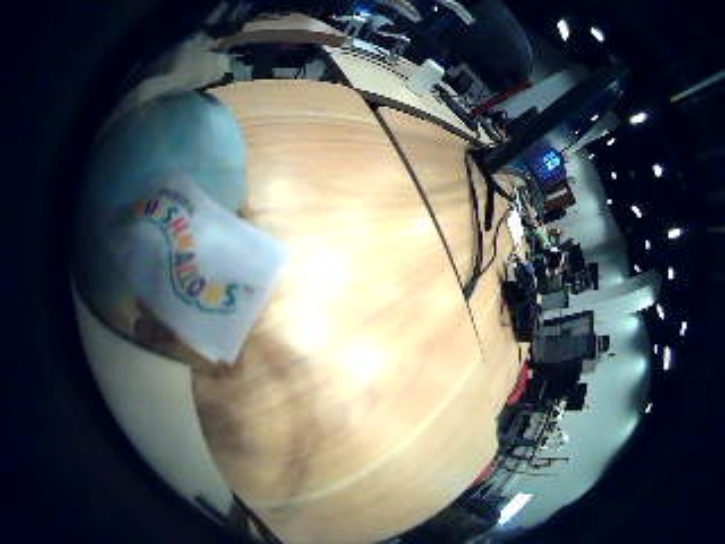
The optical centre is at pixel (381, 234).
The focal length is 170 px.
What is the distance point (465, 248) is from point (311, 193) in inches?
10.89

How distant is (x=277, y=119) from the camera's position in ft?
0.404

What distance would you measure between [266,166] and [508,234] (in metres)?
0.622

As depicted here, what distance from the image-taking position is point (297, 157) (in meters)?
0.126

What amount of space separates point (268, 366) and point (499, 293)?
41.9 centimetres

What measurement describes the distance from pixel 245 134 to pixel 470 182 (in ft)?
1.501

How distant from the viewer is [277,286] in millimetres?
95

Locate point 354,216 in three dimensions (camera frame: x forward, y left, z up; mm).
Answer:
(139, 21, 26)

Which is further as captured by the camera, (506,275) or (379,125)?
(506,275)

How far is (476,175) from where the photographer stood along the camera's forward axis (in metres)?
0.458

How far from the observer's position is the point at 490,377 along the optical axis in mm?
244

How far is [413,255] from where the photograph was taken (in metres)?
0.160

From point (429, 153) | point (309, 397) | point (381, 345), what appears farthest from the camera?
point (429, 153)

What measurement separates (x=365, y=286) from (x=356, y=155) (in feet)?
0.426

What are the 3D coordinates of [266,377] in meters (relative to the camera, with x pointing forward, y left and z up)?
(0.073, 0.069, -0.078)

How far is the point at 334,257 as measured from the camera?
12.0 cm

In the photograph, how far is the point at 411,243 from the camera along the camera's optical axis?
0.163 metres

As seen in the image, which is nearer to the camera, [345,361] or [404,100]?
[345,361]

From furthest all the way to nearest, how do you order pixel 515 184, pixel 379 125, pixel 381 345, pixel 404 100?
pixel 515 184 > pixel 404 100 > pixel 379 125 > pixel 381 345

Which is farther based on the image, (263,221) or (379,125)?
(379,125)

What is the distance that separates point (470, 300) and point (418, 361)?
175mm

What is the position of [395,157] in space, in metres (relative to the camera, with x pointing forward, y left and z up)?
(0.191, -0.018, 0.111)

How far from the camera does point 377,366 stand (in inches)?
4.39
